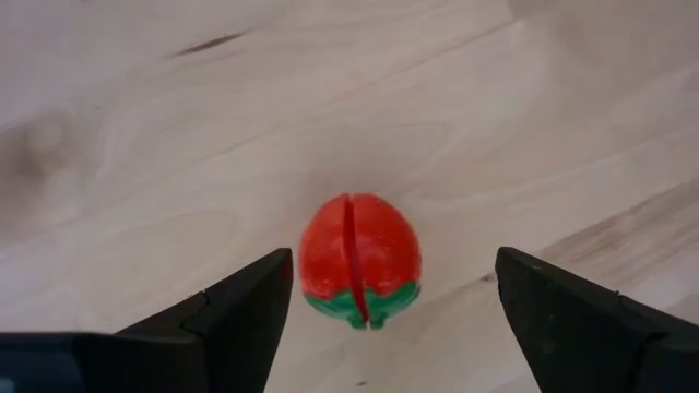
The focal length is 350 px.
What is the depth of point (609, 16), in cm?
15.1
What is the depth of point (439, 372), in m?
0.153
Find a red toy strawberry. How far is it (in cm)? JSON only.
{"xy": [360, 250], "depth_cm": 11.1}
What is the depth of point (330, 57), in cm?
14.8
